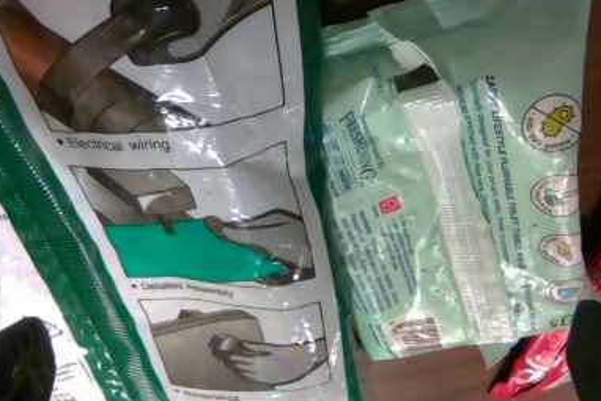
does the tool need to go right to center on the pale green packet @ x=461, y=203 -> Yep.
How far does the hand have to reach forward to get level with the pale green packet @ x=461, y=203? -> About 42 mm.
